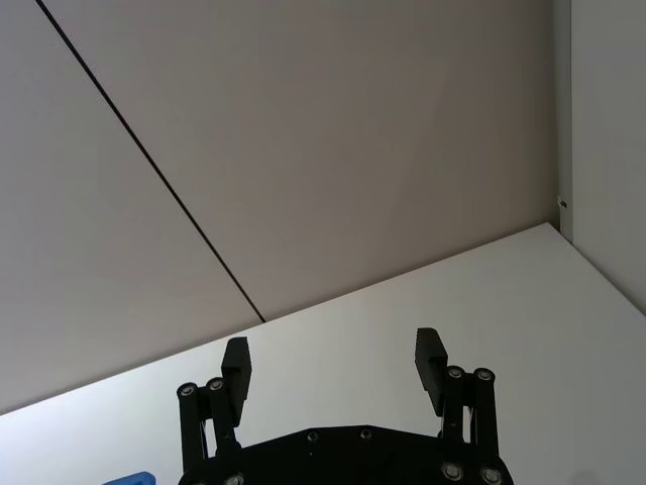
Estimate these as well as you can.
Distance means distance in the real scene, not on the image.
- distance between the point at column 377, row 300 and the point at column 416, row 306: 5.6 cm.
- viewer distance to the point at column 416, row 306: 51.1 cm.
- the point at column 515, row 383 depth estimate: 39.5 cm.
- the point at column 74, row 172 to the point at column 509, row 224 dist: 54.0 cm.
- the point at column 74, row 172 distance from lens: 44.1 cm.
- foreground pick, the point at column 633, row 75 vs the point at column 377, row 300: The point at column 633, row 75.
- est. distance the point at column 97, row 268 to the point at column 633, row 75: 59.8 cm.
